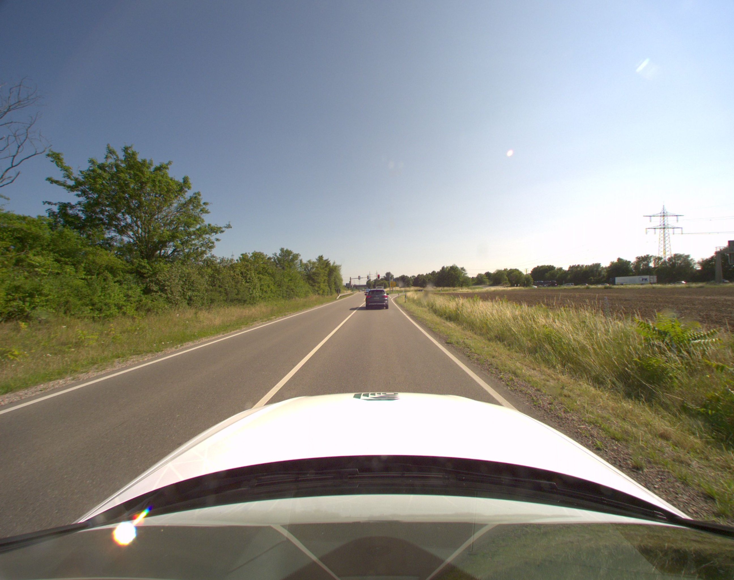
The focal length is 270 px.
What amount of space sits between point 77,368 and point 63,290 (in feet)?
15.2

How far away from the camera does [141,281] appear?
462 inches

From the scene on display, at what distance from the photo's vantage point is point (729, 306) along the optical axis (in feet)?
41.2

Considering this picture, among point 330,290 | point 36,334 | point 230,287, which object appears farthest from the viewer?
point 330,290

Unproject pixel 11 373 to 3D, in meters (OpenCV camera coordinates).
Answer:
(-7.10, 1.66, 5.41)

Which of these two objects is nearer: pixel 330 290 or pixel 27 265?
pixel 27 265

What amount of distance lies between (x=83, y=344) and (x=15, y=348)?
1139 millimetres

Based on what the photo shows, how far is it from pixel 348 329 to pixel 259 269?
1408 cm

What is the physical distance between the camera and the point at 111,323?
9422 millimetres

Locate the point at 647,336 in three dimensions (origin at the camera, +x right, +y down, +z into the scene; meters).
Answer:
(5.03, 0.86, 5.02)

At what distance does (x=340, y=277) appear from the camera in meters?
71.0

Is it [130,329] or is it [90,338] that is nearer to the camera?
[90,338]

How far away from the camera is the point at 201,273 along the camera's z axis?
52.7 feet

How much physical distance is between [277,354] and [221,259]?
53.8ft

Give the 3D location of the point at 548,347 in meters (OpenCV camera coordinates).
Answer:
(3.77, 1.24, 5.87)

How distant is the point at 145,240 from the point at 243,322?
5444mm

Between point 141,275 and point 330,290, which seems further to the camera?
point 330,290

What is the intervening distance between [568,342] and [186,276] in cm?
1583

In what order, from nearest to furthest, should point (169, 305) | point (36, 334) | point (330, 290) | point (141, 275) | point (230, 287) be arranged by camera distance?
point (36, 334)
point (169, 305)
point (141, 275)
point (230, 287)
point (330, 290)

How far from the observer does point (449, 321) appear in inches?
535

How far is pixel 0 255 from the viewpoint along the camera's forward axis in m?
7.15

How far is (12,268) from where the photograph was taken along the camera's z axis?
28.1 feet

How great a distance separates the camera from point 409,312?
17.9 metres
